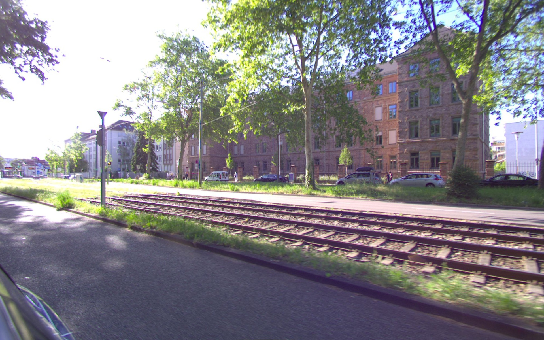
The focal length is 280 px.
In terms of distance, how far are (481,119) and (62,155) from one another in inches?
2616

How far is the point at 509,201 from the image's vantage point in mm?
13902

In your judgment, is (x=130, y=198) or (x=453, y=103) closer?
(x=130, y=198)

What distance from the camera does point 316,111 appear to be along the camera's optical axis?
2494 cm

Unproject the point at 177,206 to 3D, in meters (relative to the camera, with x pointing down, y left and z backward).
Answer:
(1.81, 4.47, -14.07)

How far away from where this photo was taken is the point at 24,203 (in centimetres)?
1585

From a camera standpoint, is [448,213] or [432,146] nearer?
[448,213]

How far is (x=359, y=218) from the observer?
9878 mm

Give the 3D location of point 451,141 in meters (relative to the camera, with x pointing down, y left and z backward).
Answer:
(-3.13, -21.53, -33.12)

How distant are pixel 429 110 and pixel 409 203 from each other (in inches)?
955

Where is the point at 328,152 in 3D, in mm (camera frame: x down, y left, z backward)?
(-2904, -10738, -49799)

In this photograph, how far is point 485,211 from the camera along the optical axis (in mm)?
11339

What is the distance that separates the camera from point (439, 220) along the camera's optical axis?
853cm

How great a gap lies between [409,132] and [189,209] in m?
33.1

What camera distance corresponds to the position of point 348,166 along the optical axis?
4148 centimetres

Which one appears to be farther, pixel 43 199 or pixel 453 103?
pixel 453 103

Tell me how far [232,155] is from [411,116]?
4061cm

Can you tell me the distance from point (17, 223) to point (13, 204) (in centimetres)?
863

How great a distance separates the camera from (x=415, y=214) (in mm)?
10267

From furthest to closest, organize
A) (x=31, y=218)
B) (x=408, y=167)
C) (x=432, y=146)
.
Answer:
(x=432, y=146) → (x=408, y=167) → (x=31, y=218)

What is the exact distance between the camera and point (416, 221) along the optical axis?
29.2ft

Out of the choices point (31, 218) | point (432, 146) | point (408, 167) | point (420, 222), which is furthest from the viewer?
point (432, 146)

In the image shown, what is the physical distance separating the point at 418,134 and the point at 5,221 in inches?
1516
